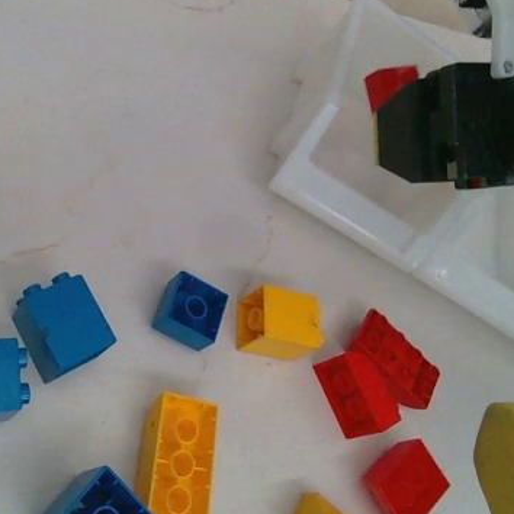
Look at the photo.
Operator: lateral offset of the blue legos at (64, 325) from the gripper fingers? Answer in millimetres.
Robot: 57 millimetres left.
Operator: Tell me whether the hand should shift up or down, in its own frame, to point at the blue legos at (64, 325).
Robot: Down.
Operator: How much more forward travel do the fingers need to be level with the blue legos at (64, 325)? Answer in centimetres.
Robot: 15.0 centimetres.
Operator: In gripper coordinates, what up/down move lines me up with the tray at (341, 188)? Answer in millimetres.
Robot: 71 millimetres down.
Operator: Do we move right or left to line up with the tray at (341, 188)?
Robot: Right.
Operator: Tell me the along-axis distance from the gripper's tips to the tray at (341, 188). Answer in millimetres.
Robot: 283 millimetres.
